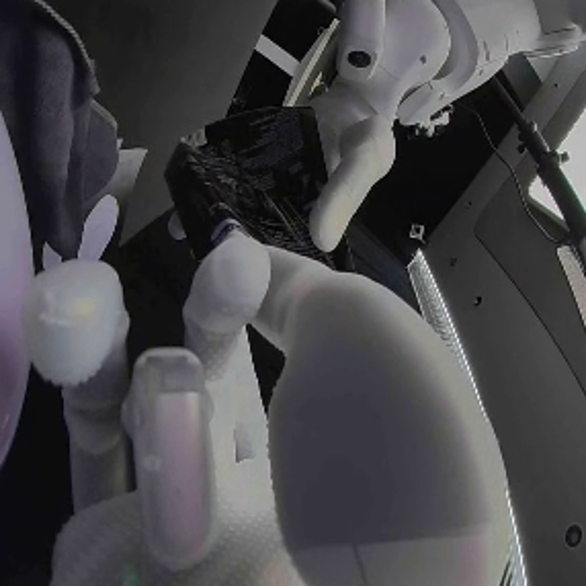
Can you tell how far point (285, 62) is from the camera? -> ~1.29 metres
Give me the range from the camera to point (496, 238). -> ~1.98 metres
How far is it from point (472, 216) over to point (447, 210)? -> ~0.44 metres
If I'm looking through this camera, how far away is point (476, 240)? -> ~2.21 metres
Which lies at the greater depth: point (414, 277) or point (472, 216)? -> point (414, 277)
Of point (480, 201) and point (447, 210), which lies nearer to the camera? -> point (480, 201)
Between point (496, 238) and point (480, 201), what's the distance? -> ~0.56 metres
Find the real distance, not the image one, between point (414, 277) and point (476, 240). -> ~0.76 metres
